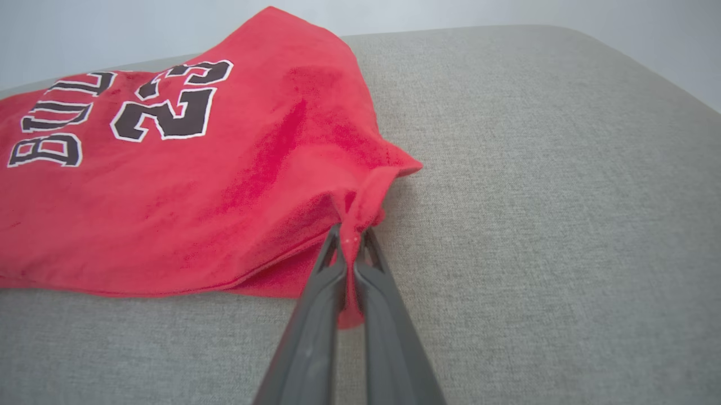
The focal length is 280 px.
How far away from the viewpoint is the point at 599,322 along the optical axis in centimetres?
12.0

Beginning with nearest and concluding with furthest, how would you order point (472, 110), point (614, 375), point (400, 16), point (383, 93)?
1. point (614, 375)
2. point (472, 110)
3. point (383, 93)
4. point (400, 16)

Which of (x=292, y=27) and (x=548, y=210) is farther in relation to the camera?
(x=292, y=27)

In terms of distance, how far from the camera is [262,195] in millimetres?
162

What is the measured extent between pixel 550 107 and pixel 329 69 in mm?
170

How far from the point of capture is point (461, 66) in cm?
26.0

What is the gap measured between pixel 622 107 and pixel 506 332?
0.721 ft

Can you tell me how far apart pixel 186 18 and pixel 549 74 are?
0.65m

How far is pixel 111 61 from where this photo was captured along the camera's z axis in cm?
57.2

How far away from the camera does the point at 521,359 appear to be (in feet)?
0.38

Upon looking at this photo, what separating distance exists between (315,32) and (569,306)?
0.26 meters

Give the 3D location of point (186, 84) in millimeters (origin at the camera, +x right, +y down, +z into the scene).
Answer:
(-134, -107, 205)

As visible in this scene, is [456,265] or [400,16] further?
[400,16]

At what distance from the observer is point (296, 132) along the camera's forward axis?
0.586 ft

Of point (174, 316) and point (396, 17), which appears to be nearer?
point (174, 316)

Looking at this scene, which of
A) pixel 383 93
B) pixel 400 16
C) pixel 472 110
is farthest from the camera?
pixel 400 16

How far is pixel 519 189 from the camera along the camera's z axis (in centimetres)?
16.2

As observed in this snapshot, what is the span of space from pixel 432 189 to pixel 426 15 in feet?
1.73

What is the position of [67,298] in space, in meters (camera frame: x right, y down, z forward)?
(-0.164, 0.041, 0.145)

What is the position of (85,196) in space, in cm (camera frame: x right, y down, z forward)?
(-17.2, -1.8, 16.4)

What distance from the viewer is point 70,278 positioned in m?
0.14

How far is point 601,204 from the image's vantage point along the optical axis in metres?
0.15

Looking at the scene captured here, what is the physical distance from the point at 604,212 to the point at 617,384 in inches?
3.51
